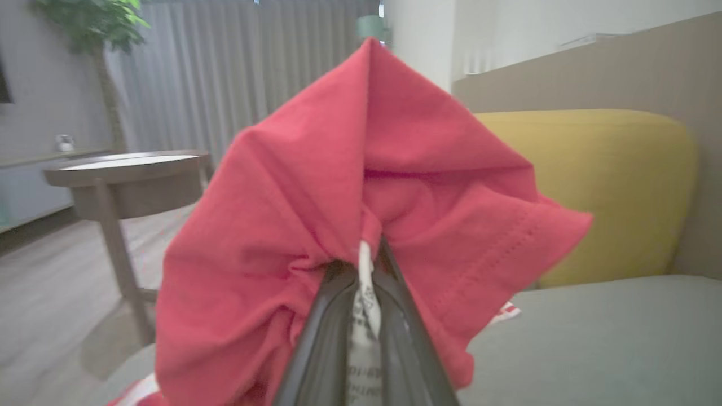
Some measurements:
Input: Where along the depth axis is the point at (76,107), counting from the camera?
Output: Approx. 237.2 centimetres
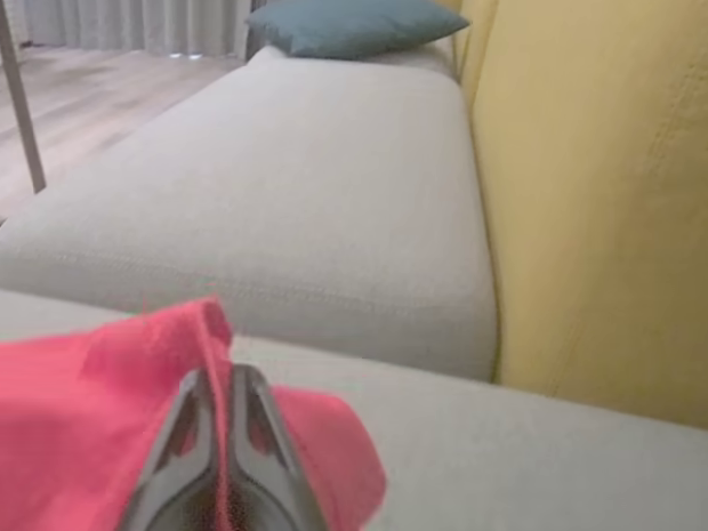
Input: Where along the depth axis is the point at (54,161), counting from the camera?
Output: Approx. 175.6 centimetres
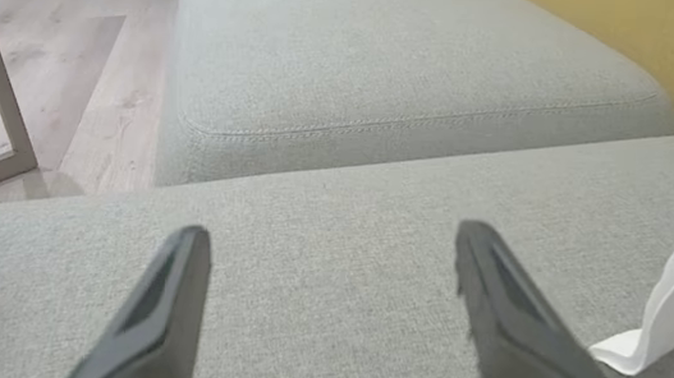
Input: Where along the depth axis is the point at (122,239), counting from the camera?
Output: Approx. 37.4 centimetres
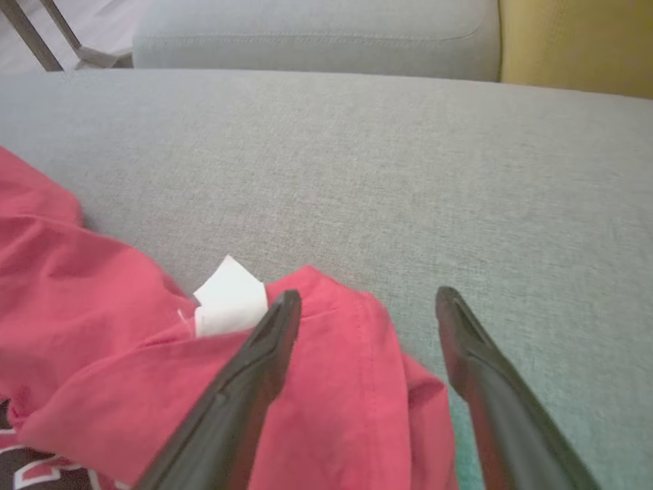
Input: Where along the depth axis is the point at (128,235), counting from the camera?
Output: Approx. 22.4 centimetres
